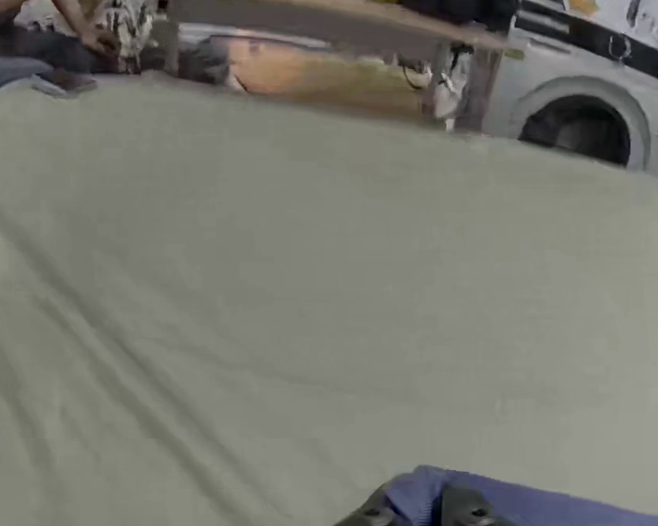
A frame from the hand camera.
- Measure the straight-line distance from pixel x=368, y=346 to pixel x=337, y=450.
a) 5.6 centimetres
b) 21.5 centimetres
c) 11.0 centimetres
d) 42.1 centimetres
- c) 11.0 centimetres
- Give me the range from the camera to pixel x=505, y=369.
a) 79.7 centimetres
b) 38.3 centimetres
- b) 38.3 centimetres
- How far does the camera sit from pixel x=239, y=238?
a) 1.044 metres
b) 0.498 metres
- b) 0.498 metres
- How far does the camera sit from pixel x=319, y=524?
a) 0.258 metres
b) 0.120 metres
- a) 0.258 metres
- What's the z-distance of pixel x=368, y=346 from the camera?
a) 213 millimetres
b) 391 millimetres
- b) 391 millimetres
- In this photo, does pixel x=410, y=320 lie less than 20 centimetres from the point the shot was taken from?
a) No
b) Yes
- a) No
